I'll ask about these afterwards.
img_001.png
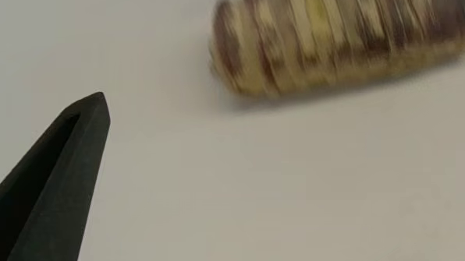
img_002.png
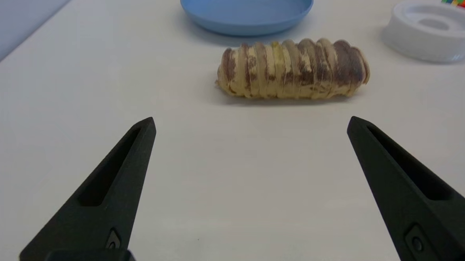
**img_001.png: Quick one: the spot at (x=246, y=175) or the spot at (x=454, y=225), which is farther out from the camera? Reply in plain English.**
Probably the spot at (x=246, y=175).

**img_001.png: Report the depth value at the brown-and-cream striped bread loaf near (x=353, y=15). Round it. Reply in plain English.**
25 cm.

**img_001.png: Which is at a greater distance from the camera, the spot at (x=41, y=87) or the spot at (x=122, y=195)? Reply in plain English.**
It would be the spot at (x=41, y=87).

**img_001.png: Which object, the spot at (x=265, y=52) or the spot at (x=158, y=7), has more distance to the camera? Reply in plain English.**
The spot at (x=158, y=7) is further away.

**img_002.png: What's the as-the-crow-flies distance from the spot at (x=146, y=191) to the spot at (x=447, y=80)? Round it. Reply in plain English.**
It's about 33 cm.

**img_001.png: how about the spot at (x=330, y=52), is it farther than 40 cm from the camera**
no

